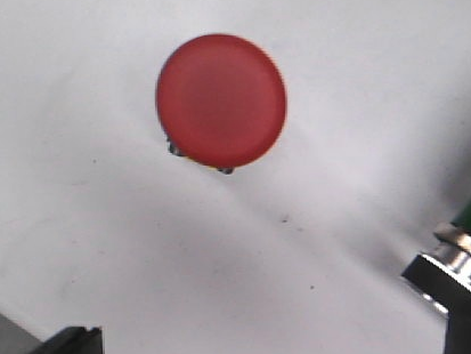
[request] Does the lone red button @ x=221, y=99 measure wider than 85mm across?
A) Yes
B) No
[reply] B)
